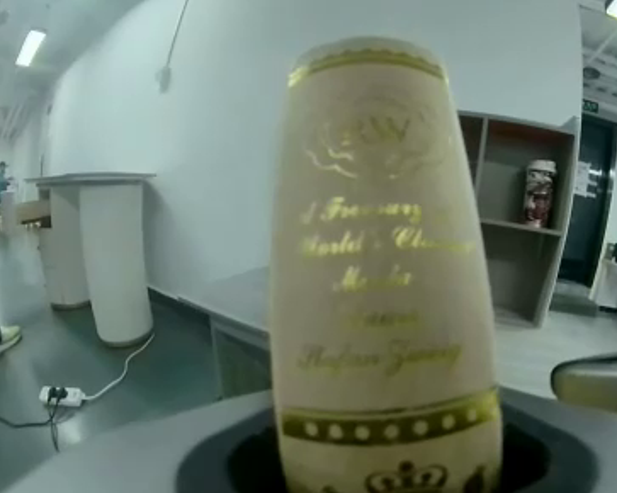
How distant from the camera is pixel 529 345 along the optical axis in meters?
0.411

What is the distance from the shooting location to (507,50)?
21.81 inches

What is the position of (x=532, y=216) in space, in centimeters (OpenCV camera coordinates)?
(59.0, -9.1, 51.2)

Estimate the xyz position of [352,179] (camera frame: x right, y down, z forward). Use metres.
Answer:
(0.010, -0.017, 0.063)

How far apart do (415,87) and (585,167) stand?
4149 mm

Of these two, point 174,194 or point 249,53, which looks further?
point 174,194

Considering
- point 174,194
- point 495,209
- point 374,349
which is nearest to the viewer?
point 374,349

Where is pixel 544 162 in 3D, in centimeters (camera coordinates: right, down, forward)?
(60.8, -24.5, 47.6)

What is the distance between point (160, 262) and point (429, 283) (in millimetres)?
1637

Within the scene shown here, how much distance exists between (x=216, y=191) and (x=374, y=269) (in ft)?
3.971

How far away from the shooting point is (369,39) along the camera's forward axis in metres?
0.076

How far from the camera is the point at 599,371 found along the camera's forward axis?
0.205 ft

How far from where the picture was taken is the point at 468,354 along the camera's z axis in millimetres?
52

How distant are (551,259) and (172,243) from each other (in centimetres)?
161.7

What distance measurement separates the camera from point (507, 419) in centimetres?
5.2

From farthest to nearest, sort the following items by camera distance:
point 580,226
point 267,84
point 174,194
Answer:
point 580,226, point 174,194, point 267,84

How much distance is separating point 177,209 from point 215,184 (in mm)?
295

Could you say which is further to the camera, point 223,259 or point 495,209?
point 223,259

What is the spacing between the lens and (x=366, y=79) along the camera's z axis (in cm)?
7.1

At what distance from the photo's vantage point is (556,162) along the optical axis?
48.0 centimetres

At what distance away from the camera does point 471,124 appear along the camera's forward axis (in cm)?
57.0

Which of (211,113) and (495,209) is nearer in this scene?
(495,209)

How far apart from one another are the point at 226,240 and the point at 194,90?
74.5cm
